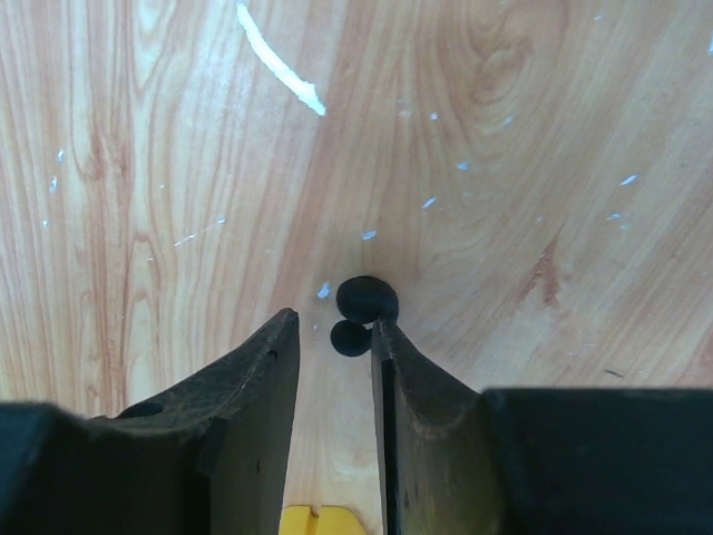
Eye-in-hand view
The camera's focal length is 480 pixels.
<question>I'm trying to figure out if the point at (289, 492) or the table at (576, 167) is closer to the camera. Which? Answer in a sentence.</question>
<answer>In the comparison between the point at (289, 492) and the table at (576, 167), the closer to the camera is the table at (576, 167).</answer>
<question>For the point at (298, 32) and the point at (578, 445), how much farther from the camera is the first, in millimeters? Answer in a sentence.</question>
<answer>Along the depth axis, the point at (298, 32) lies beyond the point at (578, 445) by 90 millimetres.</answer>
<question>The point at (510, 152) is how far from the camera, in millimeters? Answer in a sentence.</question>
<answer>The estimated depth of the point at (510, 152) from the camera is 131 millimetres.</answer>
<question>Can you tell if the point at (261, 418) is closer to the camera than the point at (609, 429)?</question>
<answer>No</answer>
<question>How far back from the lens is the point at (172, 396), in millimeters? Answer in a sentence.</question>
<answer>The point at (172, 396) sits 85 millimetres from the camera.</answer>
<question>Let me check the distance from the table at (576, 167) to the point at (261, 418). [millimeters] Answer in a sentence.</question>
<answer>The actual distance between the table at (576, 167) and the point at (261, 418) is close to 105 millimetres.</answer>
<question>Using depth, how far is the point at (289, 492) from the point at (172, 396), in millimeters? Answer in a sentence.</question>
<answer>Taking depth into account, the point at (289, 492) and the point at (172, 396) are 157 millimetres apart.</answer>
